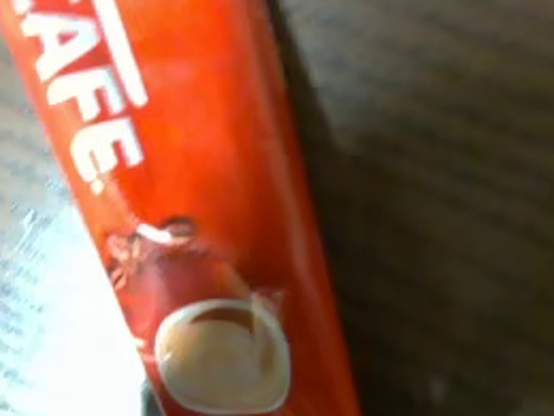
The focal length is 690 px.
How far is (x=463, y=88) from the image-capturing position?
0.267ft

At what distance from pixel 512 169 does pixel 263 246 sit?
30 mm

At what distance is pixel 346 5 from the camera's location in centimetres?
8.2

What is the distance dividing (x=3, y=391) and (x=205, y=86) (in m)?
0.061

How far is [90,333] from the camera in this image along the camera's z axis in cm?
9.9

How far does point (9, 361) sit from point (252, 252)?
47 mm

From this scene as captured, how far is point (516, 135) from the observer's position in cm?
8.2

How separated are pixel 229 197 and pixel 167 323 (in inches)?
0.73

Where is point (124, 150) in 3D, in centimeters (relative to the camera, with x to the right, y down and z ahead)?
(-1.8, -0.7, 8.0)

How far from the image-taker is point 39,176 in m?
0.094

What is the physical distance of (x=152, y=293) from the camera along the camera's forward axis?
8.5 centimetres

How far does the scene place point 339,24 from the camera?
3.24 inches

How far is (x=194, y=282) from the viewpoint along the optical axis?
0.084 m

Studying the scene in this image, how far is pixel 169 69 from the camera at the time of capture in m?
0.078

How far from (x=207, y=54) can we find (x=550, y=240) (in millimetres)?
46

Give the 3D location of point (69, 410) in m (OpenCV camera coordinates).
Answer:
(-0.032, 0.031, 0.103)

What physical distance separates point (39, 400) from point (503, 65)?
81mm

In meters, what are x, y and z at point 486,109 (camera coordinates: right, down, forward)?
(0.024, -0.011, 0.082)
